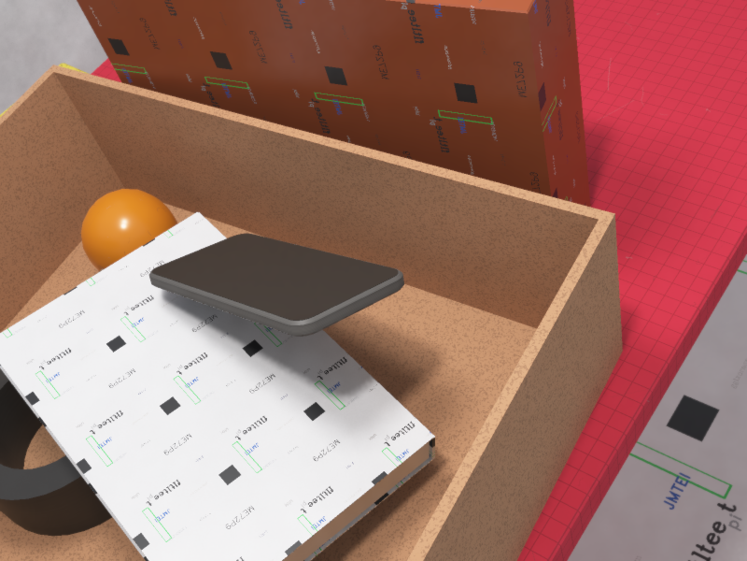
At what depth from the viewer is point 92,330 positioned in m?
0.56

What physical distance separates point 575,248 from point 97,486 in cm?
27.3

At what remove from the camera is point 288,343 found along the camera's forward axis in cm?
54.8

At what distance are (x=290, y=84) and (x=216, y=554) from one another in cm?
26.5

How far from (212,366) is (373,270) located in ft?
0.37

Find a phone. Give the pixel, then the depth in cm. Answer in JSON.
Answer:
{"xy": [277, 282], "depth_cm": 50.4}

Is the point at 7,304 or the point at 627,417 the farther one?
the point at 7,304

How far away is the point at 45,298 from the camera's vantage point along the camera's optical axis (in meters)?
0.69

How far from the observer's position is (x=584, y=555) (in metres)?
1.26

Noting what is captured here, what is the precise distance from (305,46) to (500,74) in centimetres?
11.3

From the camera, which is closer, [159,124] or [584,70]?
[159,124]

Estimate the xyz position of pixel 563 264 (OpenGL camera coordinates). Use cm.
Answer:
(10.1, 0.9, -51.8)

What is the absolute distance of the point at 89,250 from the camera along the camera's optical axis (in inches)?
25.39

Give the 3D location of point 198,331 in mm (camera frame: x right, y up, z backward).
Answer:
(-100, -29, -557)

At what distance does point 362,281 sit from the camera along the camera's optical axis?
0.49 metres

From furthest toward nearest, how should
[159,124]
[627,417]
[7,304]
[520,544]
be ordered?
[7,304], [159,124], [627,417], [520,544]

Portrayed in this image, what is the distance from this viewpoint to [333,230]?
0.62 metres

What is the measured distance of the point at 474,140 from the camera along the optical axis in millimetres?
537
